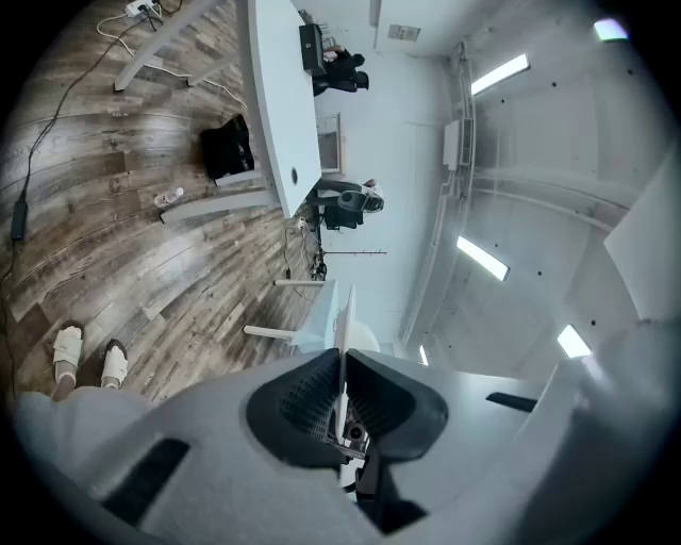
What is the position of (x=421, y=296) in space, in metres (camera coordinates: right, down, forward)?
(2.138, 0.669, 3.957)

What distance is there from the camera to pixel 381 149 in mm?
2926

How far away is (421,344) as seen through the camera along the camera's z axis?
14.109 feet

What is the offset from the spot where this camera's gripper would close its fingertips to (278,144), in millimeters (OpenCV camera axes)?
(-183, -411, 257)

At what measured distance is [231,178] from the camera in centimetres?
86.6

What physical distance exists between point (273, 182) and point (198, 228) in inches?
30.85

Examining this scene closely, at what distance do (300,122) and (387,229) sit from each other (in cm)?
349.2

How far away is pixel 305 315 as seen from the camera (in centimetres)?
307.4

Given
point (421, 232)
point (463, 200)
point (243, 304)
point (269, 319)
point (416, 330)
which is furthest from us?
point (416, 330)

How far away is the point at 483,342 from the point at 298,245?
4.332m

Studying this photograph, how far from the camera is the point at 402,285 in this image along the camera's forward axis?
4419 millimetres

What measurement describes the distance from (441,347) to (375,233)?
156.30 inches

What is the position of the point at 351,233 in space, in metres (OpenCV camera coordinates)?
(0.265, -0.911, 3.837)

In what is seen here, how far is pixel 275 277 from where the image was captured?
1895mm

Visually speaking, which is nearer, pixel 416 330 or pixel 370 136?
pixel 370 136

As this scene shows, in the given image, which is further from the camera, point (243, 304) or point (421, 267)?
point (421, 267)

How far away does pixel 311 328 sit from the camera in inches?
48.96

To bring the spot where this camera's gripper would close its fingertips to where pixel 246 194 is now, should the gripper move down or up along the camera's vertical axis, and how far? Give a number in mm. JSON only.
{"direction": "up", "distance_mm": 312}

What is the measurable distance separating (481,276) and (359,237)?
3.013 m

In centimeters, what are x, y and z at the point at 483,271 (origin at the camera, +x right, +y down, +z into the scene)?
(317.0, 1.9, 288.8)

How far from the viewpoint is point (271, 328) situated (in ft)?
5.790

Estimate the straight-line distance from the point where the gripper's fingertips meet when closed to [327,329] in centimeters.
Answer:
124.5

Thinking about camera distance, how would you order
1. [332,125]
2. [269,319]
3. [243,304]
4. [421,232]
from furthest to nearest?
[421,232]
[332,125]
[269,319]
[243,304]

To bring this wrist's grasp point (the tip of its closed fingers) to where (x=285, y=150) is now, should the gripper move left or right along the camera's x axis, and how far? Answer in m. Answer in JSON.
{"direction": "left", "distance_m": 0.178}

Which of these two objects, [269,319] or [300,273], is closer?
[269,319]

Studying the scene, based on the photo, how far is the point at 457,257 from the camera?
9.659 ft

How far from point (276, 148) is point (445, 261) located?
399.4 centimetres
